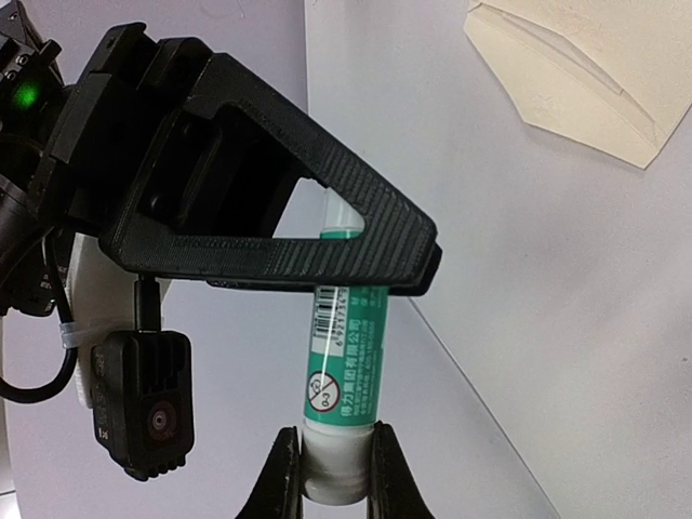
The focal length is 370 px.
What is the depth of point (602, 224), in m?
0.26
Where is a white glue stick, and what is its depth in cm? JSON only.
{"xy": [349, 318], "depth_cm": 8.3}
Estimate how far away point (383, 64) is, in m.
0.46
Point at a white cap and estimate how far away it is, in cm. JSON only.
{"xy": [335, 456], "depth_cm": 7.7}
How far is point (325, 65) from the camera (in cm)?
61.4
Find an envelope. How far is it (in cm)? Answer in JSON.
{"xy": [595, 72], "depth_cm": 20.9}
